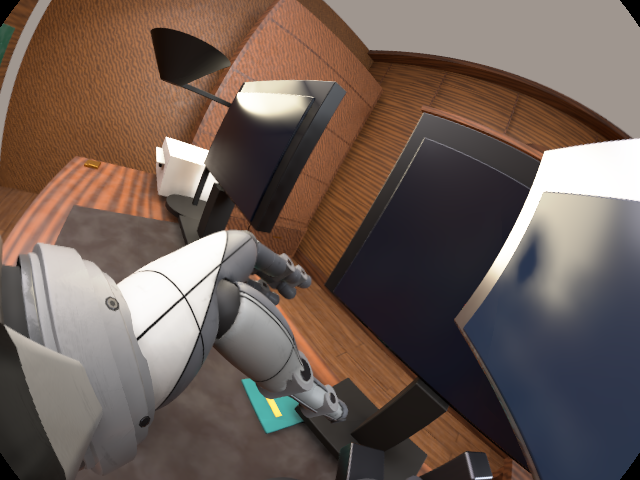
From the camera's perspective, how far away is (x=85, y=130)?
3.388ft

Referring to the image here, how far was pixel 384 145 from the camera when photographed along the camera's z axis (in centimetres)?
220.9

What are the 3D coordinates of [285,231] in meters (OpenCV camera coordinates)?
(-0.360, -0.089, 2.394)

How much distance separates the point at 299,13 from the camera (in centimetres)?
118.1

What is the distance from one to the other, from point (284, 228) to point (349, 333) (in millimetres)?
1215

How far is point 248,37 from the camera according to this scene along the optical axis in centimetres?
116.9

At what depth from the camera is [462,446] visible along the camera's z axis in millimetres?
1012

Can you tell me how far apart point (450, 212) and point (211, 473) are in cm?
36.6

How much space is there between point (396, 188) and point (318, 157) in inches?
81.54

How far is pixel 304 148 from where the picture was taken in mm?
322

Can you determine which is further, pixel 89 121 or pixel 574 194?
pixel 89 121

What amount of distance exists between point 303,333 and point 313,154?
1595 millimetres

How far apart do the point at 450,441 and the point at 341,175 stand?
2763 mm

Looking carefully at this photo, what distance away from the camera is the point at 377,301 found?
0.808 ft

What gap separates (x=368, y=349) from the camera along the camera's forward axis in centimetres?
181.3

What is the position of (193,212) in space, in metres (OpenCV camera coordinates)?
(-0.354, -0.077, 0.579)

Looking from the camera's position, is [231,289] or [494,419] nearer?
[231,289]

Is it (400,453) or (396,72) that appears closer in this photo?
(400,453)

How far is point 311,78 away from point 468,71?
1.59 m

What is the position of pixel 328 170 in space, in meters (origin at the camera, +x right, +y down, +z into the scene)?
(0.089, -0.729, 2.353)

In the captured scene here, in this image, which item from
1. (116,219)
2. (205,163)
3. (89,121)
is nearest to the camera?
(116,219)

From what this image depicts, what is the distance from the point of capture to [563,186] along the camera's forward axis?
7.4 centimetres

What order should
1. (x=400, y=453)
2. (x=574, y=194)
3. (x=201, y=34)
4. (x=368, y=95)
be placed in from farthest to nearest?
(x=368, y=95)
(x=201, y=34)
(x=400, y=453)
(x=574, y=194)
